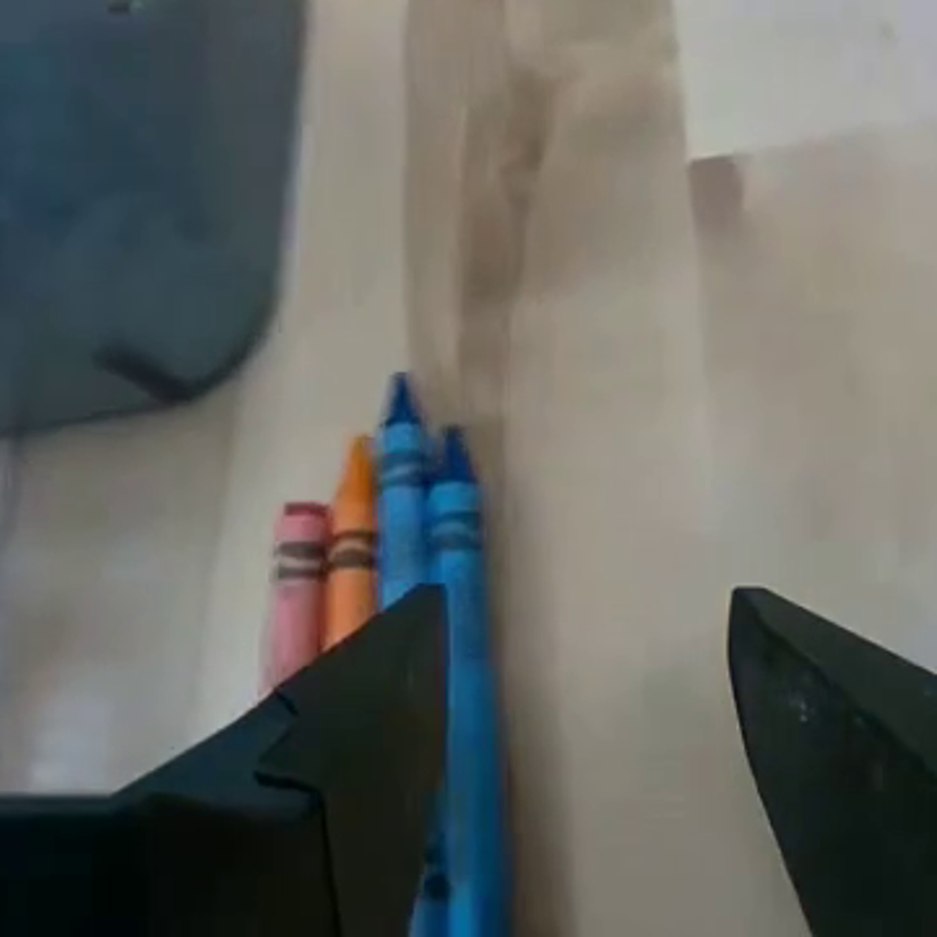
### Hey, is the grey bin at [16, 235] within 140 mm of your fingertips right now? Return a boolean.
True

